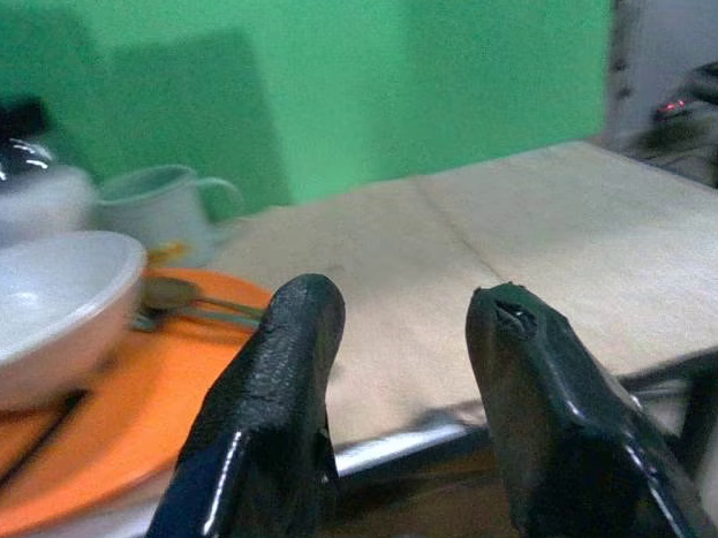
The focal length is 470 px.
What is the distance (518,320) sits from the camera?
0.075m

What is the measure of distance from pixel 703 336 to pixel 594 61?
1.273 feet

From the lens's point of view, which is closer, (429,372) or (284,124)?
(429,372)

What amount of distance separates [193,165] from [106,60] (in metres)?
0.119

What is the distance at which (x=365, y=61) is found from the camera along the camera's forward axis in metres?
0.481

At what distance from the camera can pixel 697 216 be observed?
0.366 metres

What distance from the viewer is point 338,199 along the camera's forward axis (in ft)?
1.688

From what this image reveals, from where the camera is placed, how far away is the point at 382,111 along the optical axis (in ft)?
1.672

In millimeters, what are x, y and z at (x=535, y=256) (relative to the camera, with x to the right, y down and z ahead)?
(135, -10, 360)

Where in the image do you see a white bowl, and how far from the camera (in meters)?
(45, 303), 0.330 meters

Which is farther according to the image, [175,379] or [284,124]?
[284,124]

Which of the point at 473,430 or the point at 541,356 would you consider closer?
the point at 541,356

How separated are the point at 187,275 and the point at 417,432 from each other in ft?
0.765

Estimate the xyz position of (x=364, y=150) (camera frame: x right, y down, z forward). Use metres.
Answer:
(0.006, -0.132, 0.526)

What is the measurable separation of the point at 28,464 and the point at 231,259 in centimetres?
22.1

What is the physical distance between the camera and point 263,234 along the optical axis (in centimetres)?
46.9

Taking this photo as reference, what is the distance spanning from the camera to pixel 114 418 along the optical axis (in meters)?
0.262

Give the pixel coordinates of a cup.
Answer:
(167, 211)

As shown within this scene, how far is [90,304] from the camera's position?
25.1 centimetres
